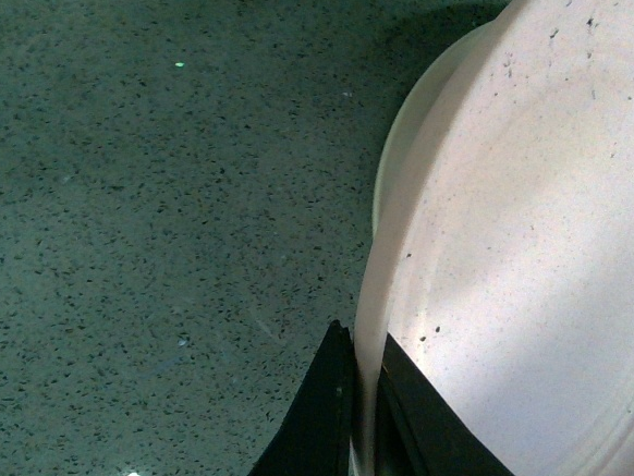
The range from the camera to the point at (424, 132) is 7.8 centimetres.
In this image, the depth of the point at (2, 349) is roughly 19.1 centimetres.
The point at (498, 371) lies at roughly 13.2 centimetres from the camera.
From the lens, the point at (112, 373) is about 20.5 centimetres away.
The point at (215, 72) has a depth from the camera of 21.3 centimetres.
